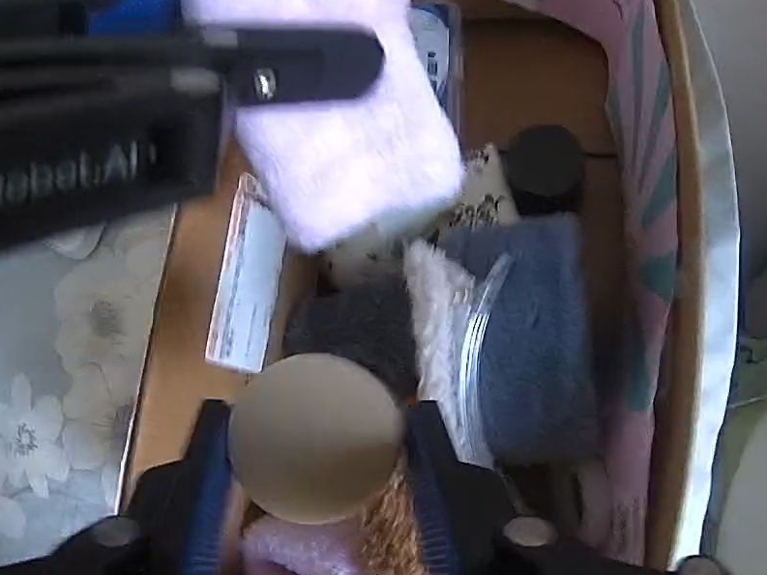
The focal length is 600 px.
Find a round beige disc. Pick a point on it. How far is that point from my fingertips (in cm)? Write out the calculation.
Where the fingertips would meet: at (317, 424), depth ≈ 12.9 cm
Round beige disc: at (316, 429), depth ≈ 11.7 cm
Forward = object depth - fingertip depth = 11.7 - 12.9 = -1.2 cm
Right of the fingertips ≈ 0.0 cm
Down from the fingertips ≈ -0.2 cm
Straight-line distance = √(forward² + right² + down²) = √((-1.2)² + 0.0² + (-0.2)²) = 1.2 cm
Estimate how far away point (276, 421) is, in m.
0.118
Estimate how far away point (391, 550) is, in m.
0.162
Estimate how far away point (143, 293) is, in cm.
32.0
